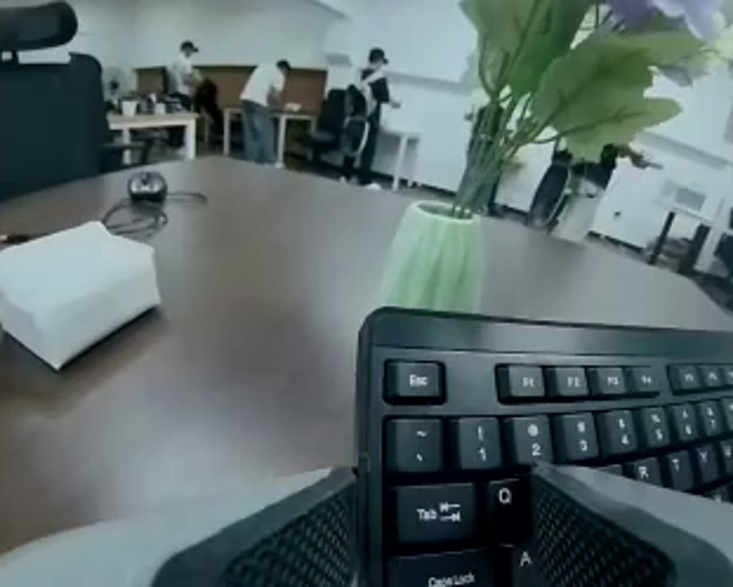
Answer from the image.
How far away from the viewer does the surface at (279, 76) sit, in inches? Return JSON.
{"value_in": 165}
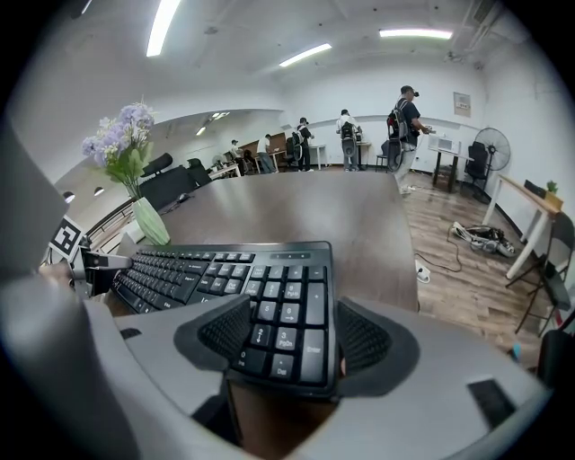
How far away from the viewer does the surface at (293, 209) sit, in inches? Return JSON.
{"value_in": 12}
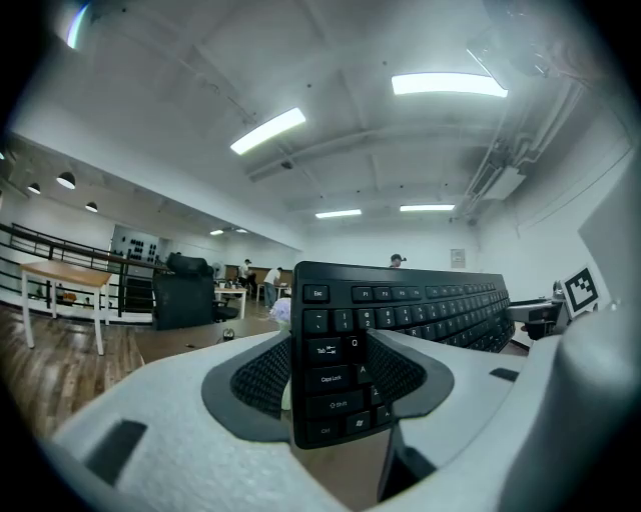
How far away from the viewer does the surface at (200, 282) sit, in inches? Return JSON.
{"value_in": 41}
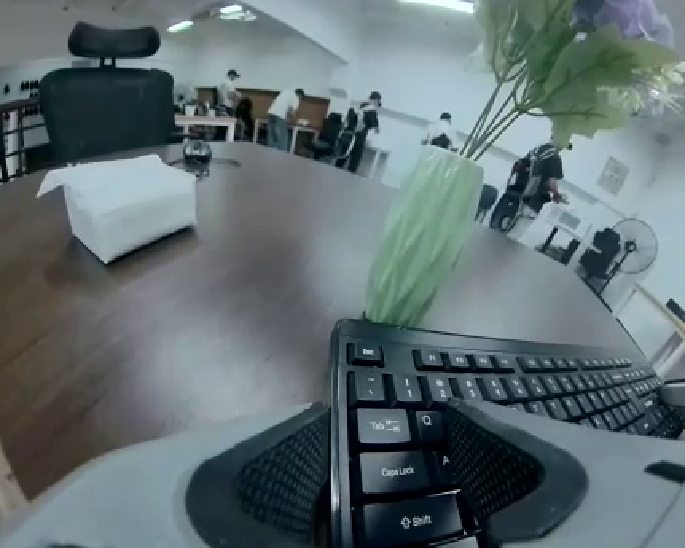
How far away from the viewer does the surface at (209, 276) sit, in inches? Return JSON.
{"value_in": 7}
